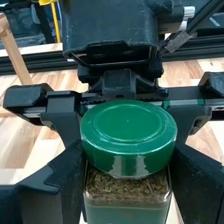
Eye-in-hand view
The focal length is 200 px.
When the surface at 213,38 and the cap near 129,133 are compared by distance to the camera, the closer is the cap near 129,133.
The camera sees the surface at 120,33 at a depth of 3.7 inches.
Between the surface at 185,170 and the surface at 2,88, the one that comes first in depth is the surface at 185,170.
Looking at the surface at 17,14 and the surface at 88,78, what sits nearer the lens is the surface at 88,78.
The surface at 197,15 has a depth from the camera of 15.4 inches.
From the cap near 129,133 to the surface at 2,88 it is 18.2 inches.
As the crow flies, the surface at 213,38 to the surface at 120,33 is 17.9 inches.
